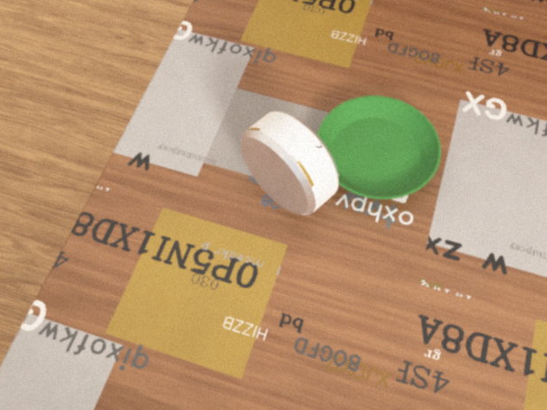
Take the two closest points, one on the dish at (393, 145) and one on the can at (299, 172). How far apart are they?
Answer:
0.4 inches
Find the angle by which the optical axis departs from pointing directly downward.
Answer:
28°
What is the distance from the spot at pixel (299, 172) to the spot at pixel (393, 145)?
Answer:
5.3 inches
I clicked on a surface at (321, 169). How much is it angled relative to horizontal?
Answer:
50°
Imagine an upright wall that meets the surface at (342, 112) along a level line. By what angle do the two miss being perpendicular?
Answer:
49°
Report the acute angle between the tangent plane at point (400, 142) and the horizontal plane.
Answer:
0°
